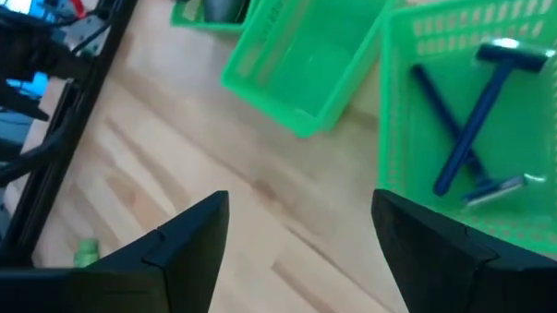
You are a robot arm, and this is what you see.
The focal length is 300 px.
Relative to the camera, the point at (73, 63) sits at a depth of 450 millimetres.
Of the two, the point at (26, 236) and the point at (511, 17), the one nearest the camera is the point at (511, 17).
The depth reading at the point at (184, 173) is 370 millimetres.
